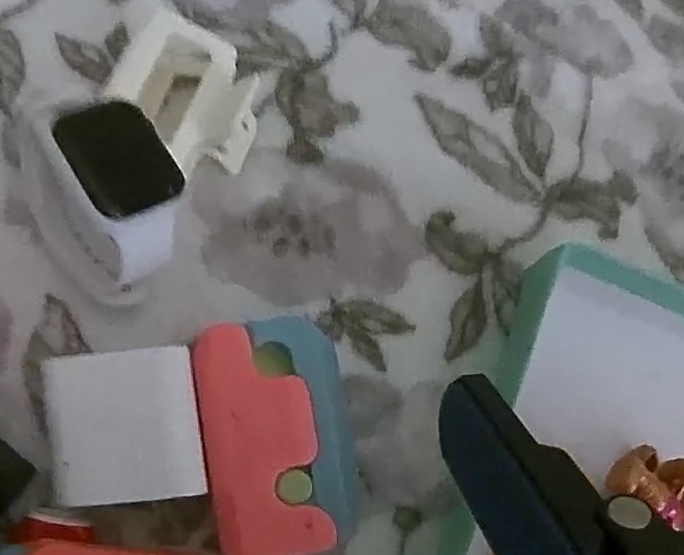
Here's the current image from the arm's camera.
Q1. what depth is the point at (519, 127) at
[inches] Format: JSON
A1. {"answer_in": 9.6}

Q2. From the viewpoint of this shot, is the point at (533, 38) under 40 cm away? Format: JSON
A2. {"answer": true}

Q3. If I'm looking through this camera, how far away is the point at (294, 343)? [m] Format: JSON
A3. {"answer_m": 0.186}

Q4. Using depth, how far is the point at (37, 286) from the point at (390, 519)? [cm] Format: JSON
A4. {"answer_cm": 13.7}

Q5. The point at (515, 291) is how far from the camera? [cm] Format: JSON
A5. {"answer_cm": 22.5}

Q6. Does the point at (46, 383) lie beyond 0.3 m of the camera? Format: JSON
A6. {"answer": false}

